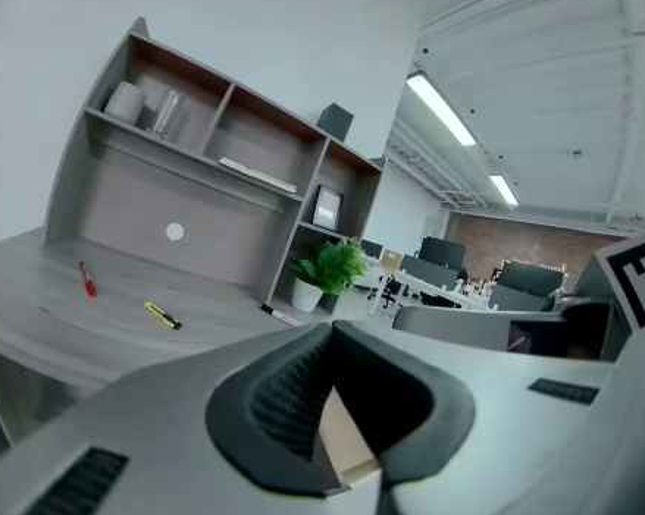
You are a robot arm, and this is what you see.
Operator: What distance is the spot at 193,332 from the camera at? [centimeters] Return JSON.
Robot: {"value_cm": 40.7}
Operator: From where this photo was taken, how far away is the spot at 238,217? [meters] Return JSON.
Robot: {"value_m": 0.660}
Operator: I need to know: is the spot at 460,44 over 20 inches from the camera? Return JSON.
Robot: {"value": true}
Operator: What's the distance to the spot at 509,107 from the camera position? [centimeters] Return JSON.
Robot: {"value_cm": 158.6}
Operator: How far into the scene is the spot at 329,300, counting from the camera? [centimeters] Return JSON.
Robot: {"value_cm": 80.7}
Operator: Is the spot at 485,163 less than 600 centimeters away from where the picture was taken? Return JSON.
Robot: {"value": true}
